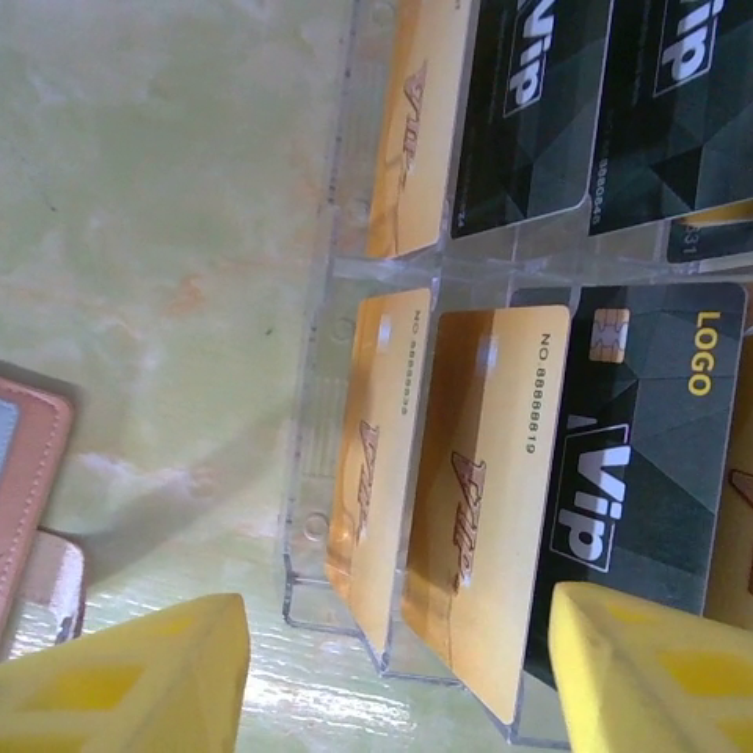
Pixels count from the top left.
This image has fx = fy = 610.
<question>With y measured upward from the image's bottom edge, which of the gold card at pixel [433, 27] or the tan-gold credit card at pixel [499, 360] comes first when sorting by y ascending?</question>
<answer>the tan-gold credit card</answer>
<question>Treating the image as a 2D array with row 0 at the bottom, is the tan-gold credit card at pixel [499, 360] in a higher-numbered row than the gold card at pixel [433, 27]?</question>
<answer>no</answer>
